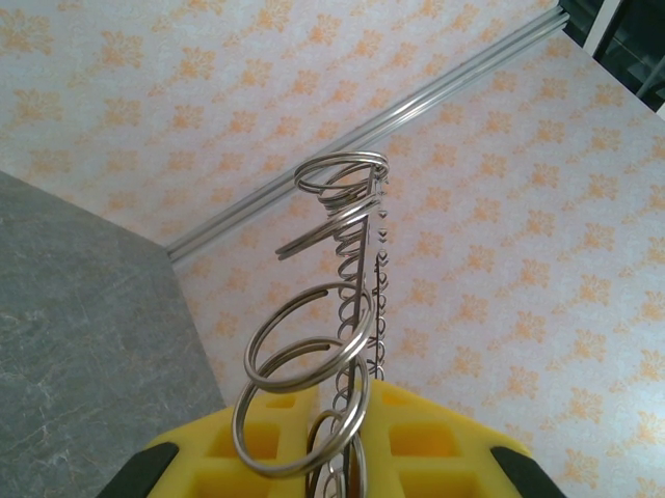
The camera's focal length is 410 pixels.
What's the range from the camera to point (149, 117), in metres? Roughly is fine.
0.59 m, roughly.
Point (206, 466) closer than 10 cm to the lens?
yes
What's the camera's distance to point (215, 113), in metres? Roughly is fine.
Roughly 0.64 m from the viewpoint.
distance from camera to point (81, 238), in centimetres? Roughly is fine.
60 cm, roughly.
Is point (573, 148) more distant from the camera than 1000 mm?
no
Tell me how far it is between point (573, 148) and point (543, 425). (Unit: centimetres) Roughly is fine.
My estimate is 50 cm.
